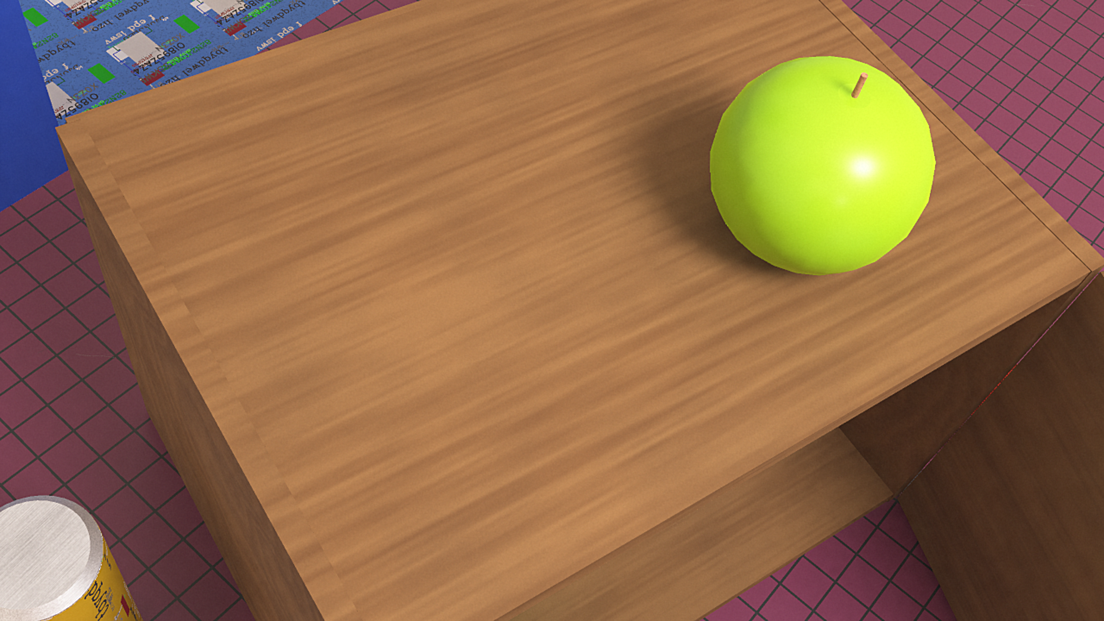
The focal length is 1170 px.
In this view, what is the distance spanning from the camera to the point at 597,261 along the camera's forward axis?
1.486 feet

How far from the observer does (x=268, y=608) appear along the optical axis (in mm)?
503

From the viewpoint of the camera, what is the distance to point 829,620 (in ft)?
2.06

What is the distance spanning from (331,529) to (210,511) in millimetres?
198

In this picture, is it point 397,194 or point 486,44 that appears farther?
point 486,44

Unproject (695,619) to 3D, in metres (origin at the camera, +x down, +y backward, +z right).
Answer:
(0.161, -0.608, 0.075)

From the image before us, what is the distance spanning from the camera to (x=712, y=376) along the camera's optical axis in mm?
431

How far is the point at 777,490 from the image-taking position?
65.6 cm

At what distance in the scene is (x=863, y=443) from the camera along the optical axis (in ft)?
2.20

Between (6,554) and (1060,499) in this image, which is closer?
(6,554)

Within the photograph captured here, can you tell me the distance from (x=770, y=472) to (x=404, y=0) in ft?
1.42

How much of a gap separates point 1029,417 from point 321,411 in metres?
0.34

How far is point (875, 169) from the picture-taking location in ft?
1.33

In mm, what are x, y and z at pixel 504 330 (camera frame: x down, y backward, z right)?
(7, -430, -17)

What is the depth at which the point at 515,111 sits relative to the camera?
0.49 m

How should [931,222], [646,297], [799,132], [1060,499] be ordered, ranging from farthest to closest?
[1060,499] → [931,222] → [646,297] → [799,132]

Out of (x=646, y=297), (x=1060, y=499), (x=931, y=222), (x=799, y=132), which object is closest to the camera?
(x=799, y=132)

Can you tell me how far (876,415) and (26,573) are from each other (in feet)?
1.42

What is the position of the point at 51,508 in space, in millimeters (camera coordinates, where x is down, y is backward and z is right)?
(79, -469, -200)

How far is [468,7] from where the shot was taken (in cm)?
52.2

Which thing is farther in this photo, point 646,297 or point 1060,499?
point 1060,499

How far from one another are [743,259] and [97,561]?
282 mm

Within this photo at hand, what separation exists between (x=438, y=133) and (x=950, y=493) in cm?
33.9
